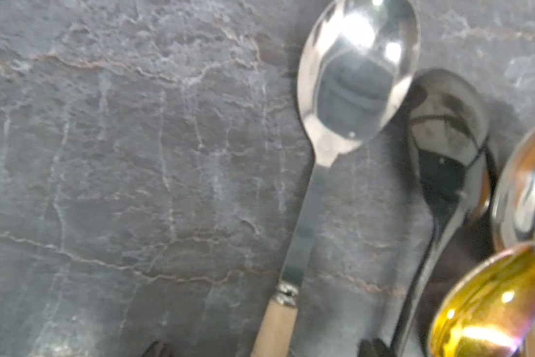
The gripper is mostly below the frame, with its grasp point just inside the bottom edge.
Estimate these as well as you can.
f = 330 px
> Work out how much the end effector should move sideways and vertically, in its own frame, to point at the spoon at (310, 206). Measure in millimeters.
15 millimeters to the right and 28 millimeters up.
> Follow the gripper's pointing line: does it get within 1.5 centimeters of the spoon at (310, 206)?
Nope.
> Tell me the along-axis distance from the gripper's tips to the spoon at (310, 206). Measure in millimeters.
30 millimeters.
